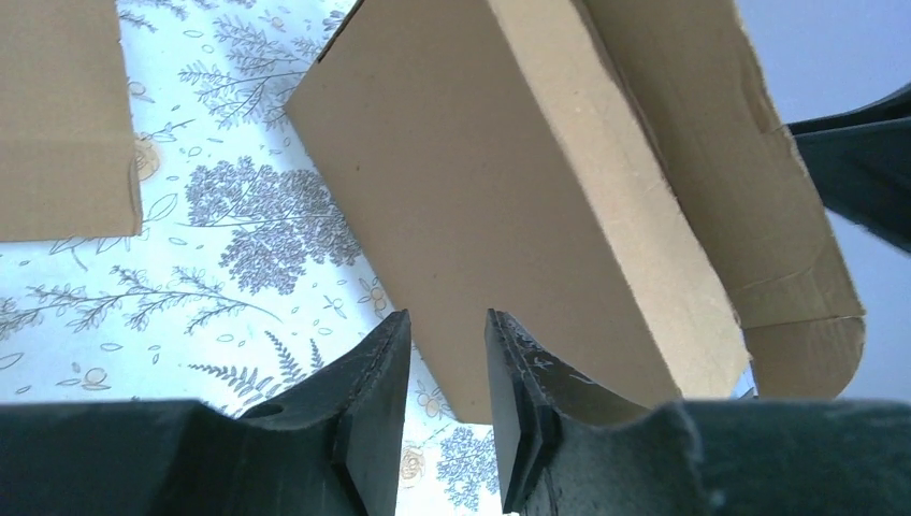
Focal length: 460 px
The paper box @ (x=68, y=147), relative to the gripper: left side or right side?
Answer:
left
How far should I advance the hand so its fingertips are level with the paper box @ (x=68, y=147)? [cm] Number only.
Answer:
10.6
